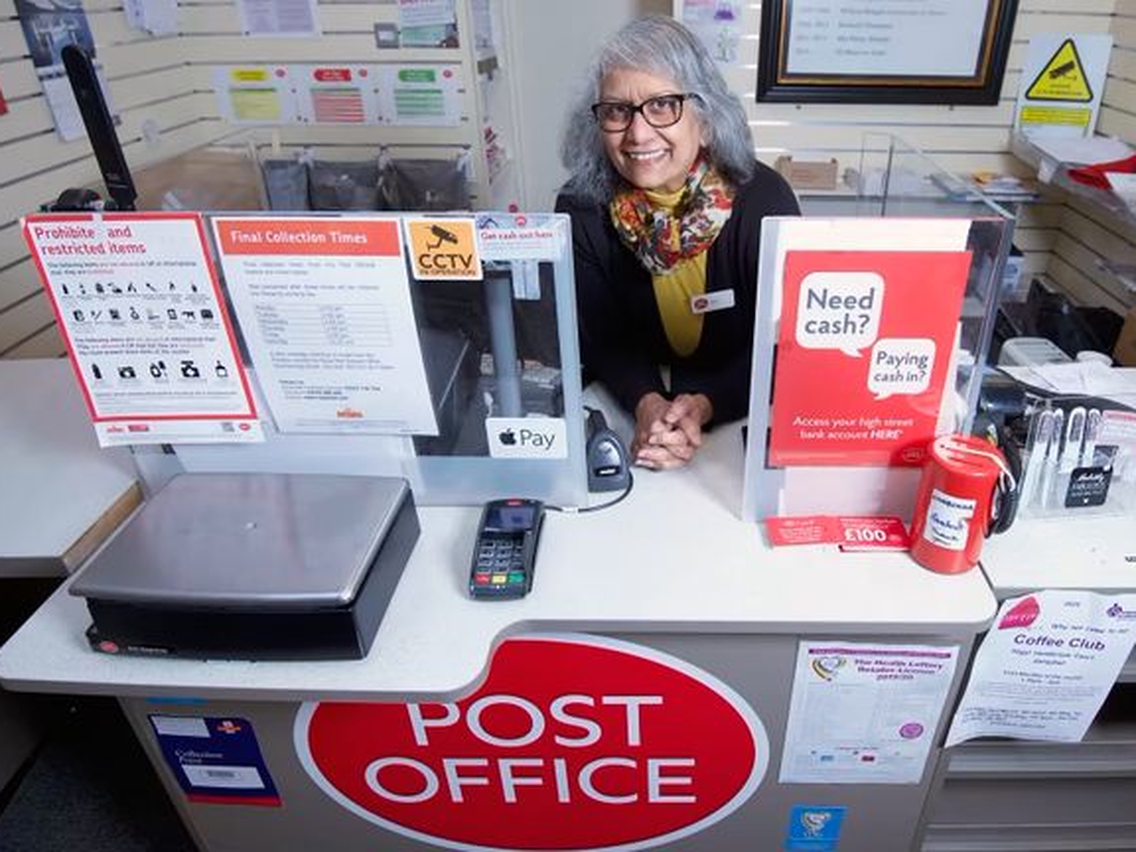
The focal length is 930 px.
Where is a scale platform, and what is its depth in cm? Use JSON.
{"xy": [251, 568], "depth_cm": 94.4}
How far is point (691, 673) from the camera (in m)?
1.093
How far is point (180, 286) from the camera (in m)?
1.007
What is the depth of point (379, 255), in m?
0.980
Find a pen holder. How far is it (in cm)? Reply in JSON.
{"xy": [1075, 464], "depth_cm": 112.3}
